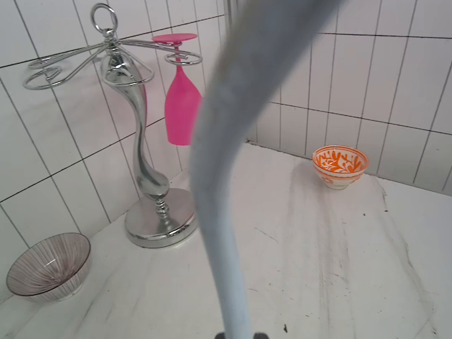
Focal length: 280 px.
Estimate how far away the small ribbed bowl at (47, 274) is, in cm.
41.1
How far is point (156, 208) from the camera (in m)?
0.526
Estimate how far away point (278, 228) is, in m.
0.513
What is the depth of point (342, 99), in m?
0.659
